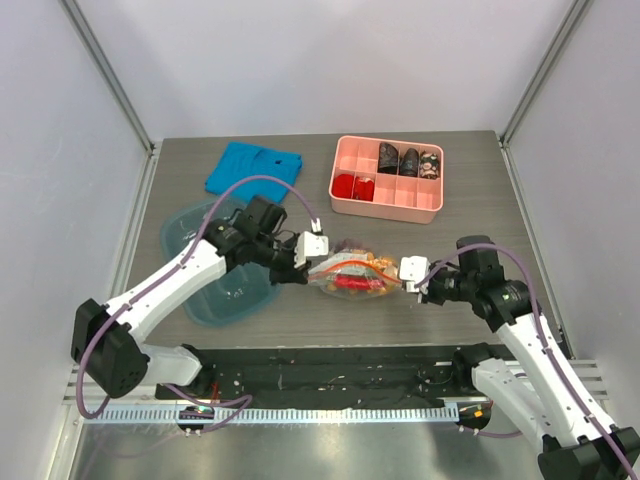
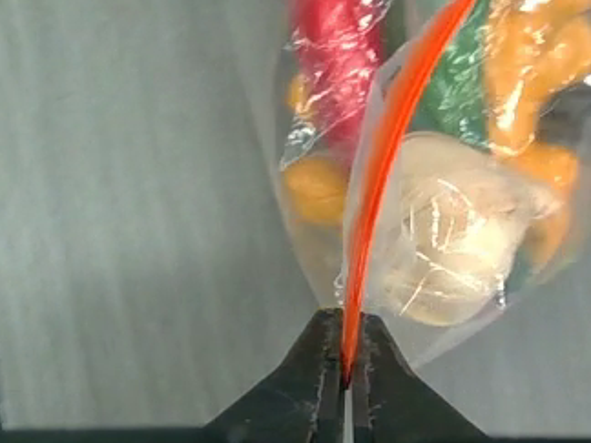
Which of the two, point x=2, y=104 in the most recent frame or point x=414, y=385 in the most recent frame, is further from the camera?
point x=2, y=104 in the most recent frame
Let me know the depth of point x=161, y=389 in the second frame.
27.5 centimetres
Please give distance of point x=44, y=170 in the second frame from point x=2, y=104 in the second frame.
2.8 centimetres
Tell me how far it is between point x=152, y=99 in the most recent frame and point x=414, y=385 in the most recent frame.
20.8 centimetres
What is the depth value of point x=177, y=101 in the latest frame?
28.5 centimetres
